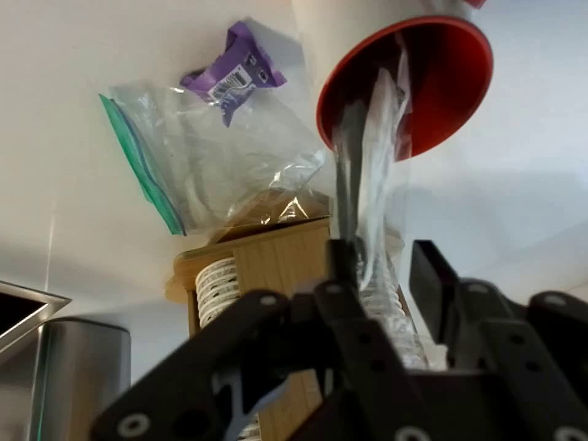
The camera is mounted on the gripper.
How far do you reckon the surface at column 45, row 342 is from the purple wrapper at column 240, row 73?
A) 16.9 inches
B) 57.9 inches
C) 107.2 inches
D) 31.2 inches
A
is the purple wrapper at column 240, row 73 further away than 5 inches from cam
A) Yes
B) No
A
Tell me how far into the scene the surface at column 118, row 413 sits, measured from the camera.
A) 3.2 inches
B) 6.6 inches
A
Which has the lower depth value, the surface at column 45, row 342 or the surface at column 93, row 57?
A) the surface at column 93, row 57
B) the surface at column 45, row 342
A
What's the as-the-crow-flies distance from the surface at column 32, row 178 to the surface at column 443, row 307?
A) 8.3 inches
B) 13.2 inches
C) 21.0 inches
B
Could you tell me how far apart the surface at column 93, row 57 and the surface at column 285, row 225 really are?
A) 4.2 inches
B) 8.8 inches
B
